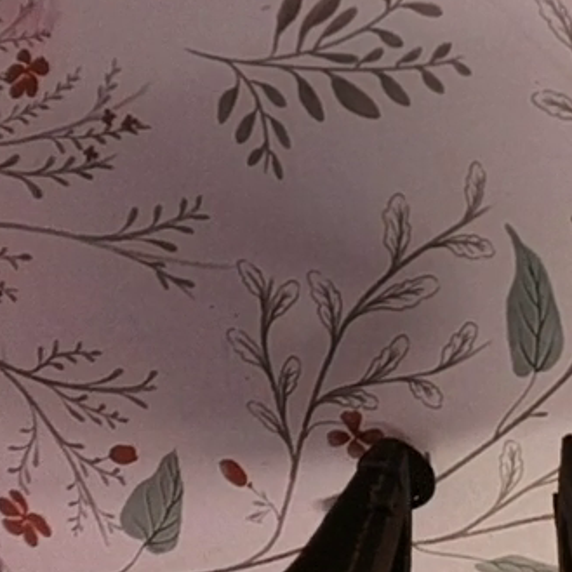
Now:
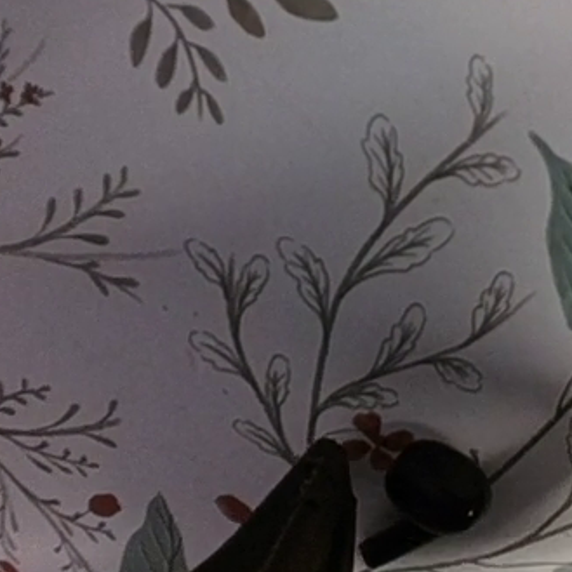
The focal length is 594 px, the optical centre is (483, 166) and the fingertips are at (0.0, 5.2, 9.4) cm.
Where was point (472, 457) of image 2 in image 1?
[426, 457]
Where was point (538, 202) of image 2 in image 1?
[504, 275]
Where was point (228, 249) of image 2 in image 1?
[270, 272]
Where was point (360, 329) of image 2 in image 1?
[359, 347]
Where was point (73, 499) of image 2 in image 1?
[97, 446]
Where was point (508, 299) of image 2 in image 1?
[471, 343]
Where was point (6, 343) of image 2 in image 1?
[69, 311]
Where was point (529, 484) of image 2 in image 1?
[466, 488]
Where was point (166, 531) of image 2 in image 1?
[171, 482]
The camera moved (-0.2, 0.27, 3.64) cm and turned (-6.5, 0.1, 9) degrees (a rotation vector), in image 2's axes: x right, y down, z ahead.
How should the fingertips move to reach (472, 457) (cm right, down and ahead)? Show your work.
Same point in image 1: (426, 457)
Lens distortion: too large to triangulate
Depth by eye ≈ 10.0 cm
Right of the camera ≈ -0.2 cm
Down from the camera ≈ 5.3 cm
From the fingertips = (right, down, depth) − fingertips = (-0.2, 5.3, 10.0) − (0.0, 5.2, 9.4) = (-0.2, 0.1, 0.6) cm
Between the fingers? yes
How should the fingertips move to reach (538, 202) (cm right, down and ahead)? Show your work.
Same point in image 1: (504, 275)
Lens distortion: small
Without the rotation = (504, 275) rotated by (6.5, -0.1, -9) degrees = (514, 202)
Disparity in x = 514 − 538 = -24 px
Pixels from centre = 514 − 483 = 31 px
Depth = (focal length × move right − pixels from centre × move ahead) ÷ disparity = (594 × (-0.2) − 31 × 3.64) ÷ (-24) = (-118.8 − 112.84) ÷ (-24) = -231.64 ÷ (-24) = 9.7 cm
Right of the camera = (x − centre x) × depth ÷ focal length = (538 − 483) × 9.7 ÷ 594 = 0.9 cm
Down from the camera = (y − centre y) × depth ÷ focal length = (202 − 166) × 9.7 ÷ 594 = 0.6 cm
From the fingertips = (right, down, depth) − fingertips = (0.9, 0.6, 9.7) − (0.0, 5.2, 9.4) = (0.9, -4.6, 0.3) cm
Between the fingers? no
